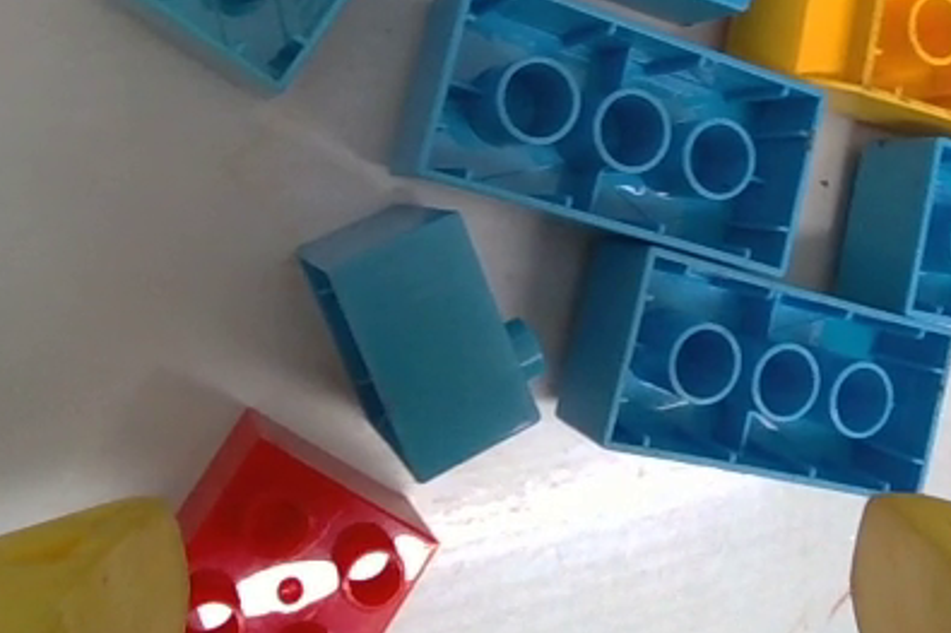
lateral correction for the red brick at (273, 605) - left
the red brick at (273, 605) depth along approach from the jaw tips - 2.4cm
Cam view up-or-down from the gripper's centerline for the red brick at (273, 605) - down
